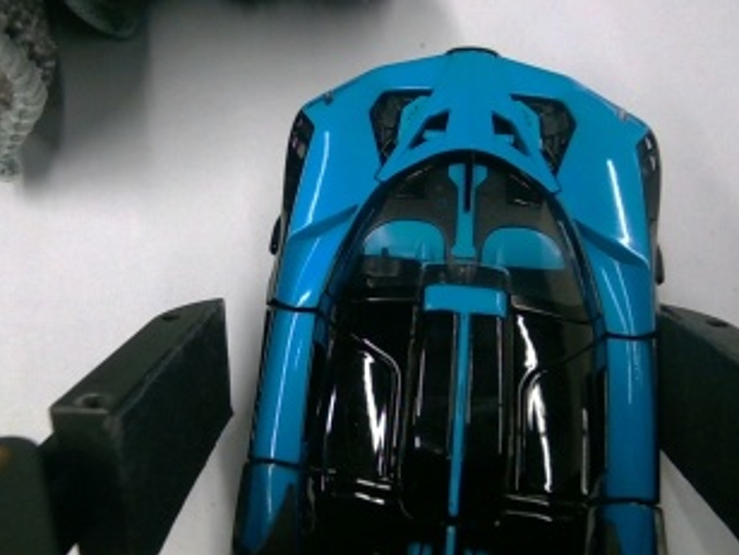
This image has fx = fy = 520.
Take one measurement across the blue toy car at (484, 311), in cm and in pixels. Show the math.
Actual size ~ 5.8 cm
Endpoints: (266, 310), (652, 312)
Size in the image = sqrt((652 - 266)**2 + (312 - 310)**2) = 386 px
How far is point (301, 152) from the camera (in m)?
0.096
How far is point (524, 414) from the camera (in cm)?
6.8
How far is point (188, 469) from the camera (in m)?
0.076
